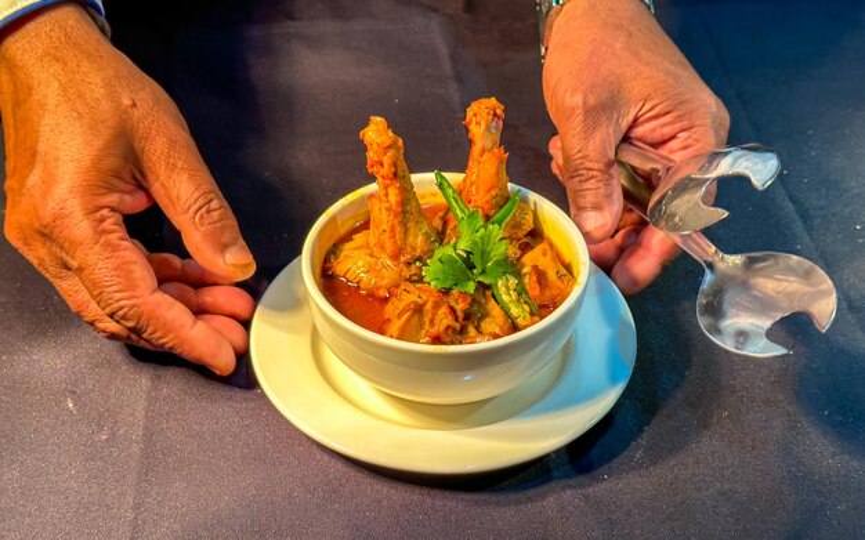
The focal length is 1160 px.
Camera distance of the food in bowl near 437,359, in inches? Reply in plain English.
The food in bowl near 437,359 has a depth from the camera of 18.2 in.
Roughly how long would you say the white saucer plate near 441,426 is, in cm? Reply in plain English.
A ruler laid along the white saucer plate near 441,426 would read about 15.6 cm.
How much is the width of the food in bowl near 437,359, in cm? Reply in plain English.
To grasp the food in bowl near 437,359, the gripper must open about 11.3 cm.
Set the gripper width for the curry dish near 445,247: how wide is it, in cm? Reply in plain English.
The curry dish near 445,247 has a width of 10.3 cm.
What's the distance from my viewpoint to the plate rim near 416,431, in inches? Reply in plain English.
In this image, the depth of the plate rim near 416,431 is roughly 19.3 in.
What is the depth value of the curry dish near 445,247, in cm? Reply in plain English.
The camera is separated from the curry dish near 445,247 by 51.4 cm.
